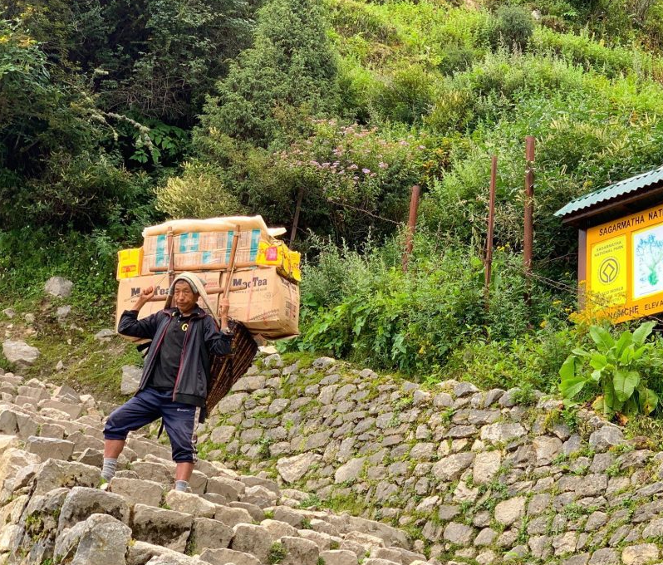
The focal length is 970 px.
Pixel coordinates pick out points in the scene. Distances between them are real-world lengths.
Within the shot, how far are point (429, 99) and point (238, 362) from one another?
12.2 meters

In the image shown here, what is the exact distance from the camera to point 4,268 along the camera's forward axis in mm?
17706

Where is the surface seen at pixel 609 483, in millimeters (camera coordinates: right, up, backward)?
(2544, -1845, -8803)

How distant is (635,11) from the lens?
26.6 metres

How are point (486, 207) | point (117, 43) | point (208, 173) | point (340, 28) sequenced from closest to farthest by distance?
1. point (486, 207)
2. point (208, 173)
3. point (117, 43)
4. point (340, 28)

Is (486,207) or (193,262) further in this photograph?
(486,207)

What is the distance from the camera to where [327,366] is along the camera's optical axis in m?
12.8

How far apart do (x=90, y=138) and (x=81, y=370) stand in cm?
500

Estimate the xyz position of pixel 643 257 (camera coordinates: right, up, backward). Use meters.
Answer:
(3.54, 0.28, -10.90)

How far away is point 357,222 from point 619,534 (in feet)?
28.8

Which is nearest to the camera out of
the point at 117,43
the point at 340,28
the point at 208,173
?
the point at 208,173

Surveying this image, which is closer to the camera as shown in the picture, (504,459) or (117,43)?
(504,459)

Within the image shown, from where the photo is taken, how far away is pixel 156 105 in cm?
2004

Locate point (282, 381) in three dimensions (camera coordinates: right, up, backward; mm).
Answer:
(-667, -1341, -13099)

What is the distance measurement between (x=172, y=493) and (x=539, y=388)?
4962 mm

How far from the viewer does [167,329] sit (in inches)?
305

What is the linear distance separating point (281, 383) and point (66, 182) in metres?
6.95

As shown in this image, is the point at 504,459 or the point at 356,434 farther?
the point at 356,434

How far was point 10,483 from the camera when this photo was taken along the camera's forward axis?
22.9 ft

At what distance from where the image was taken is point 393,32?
81.6 feet

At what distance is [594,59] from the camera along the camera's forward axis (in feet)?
73.5

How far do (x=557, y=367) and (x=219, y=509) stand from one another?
484 centimetres

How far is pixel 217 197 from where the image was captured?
52.4 feet
